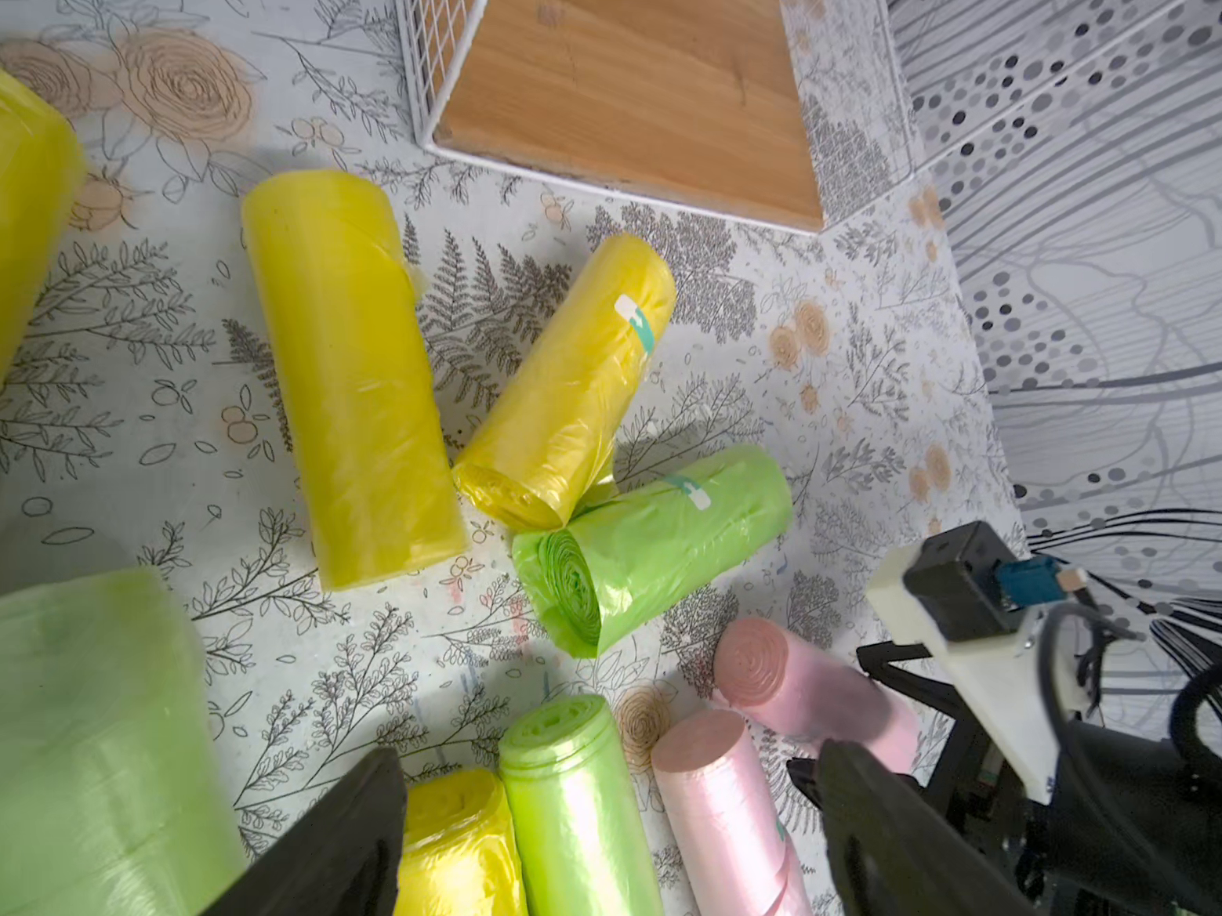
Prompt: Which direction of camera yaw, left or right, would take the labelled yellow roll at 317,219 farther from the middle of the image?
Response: right

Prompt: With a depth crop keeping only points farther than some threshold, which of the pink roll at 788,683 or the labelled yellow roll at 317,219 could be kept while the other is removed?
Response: the pink roll

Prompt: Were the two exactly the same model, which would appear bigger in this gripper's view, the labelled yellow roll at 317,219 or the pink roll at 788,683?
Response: the labelled yellow roll

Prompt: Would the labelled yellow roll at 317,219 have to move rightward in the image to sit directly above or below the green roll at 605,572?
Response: yes

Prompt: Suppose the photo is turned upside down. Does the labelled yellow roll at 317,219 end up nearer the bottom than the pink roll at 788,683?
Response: yes

